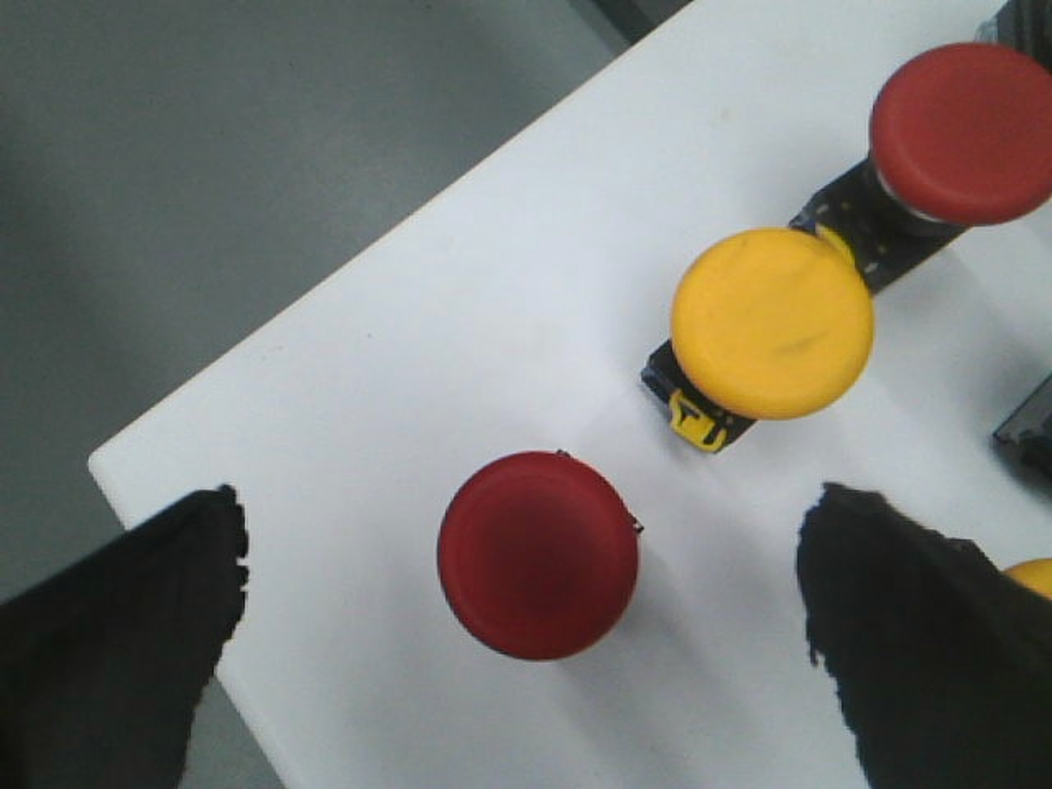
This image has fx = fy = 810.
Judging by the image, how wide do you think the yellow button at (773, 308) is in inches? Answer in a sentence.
I'd estimate 1.5 inches.
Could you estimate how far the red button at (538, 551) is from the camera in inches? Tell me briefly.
Estimated at 5.9 inches.
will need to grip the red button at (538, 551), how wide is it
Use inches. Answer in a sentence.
I'd put it at 1.5 inches.
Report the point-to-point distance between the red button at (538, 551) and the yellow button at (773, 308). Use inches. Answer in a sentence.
I'd say 2.5 inches.
